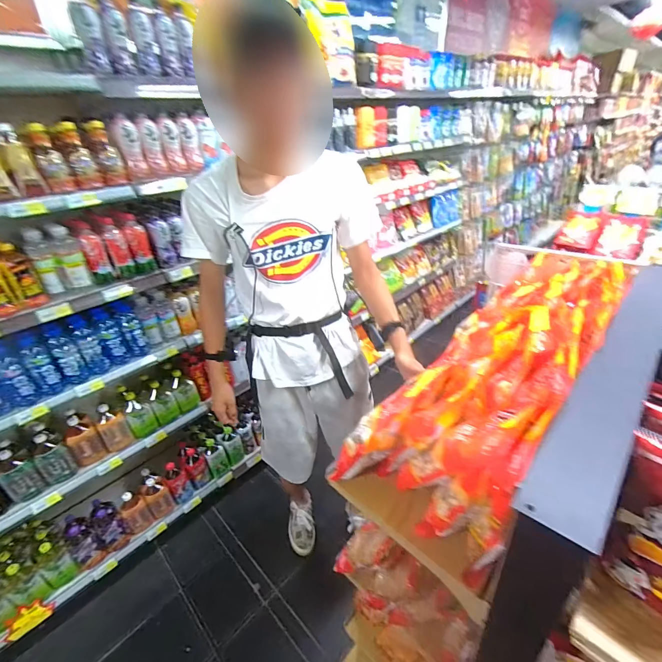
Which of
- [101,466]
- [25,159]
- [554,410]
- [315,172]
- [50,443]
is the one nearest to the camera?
[554,410]

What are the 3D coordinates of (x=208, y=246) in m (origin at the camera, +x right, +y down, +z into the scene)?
(-0.345, -0.239, 0.967)

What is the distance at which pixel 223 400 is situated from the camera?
1121mm

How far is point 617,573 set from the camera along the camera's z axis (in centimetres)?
42.5

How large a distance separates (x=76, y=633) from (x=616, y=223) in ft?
9.47

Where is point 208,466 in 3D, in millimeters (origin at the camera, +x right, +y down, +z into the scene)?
(-615, 680, 1717)

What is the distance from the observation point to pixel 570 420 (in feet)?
1.23

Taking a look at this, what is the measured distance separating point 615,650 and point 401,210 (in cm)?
250.3

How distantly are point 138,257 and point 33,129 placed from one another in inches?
17.66

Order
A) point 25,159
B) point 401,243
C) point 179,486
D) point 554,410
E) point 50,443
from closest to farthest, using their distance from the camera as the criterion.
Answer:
point 554,410, point 25,159, point 50,443, point 179,486, point 401,243

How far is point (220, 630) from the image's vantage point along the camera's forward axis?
135.8 centimetres

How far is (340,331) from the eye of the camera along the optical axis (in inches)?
42.63

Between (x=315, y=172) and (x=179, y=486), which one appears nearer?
(x=315, y=172)

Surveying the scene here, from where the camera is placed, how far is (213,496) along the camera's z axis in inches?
69.33

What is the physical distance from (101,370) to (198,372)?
398 mm

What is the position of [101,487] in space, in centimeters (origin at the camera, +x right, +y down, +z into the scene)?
(-110.8, 75.8, 165.7)

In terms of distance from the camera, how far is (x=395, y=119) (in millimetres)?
2048

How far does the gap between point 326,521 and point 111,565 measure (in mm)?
939

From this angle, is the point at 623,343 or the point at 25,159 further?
the point at 25,159

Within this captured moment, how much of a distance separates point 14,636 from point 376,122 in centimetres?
280.2

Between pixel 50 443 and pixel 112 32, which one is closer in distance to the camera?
pixel 112 32

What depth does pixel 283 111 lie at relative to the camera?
0.80m

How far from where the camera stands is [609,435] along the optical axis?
0.35 m
